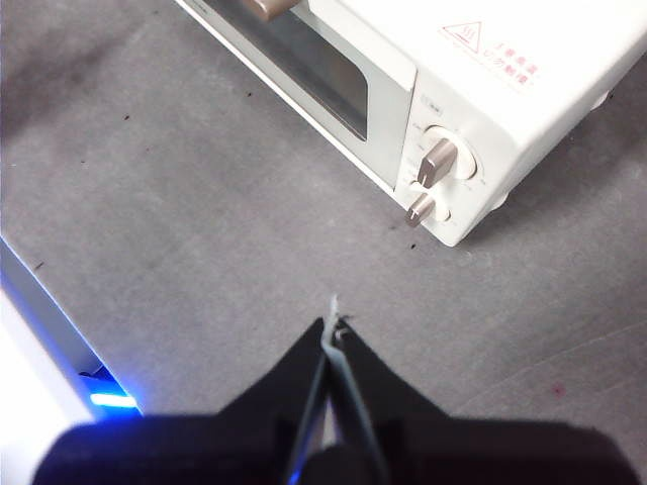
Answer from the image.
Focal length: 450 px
For this image, determine the depth of the oven at (505, 82). In centimeters, please. Number only.
19.8
Which is further off, pixel (301, 235) or pixel (371, 41)?
pixel (301, 235)
How far does the table at (203, 202) lie from the point of view of this shot? In centimeters, please. Number only.
41.1
Estimate how far from the lens pixel (628, 199) is. In centimeters, please. Number only.
39.0
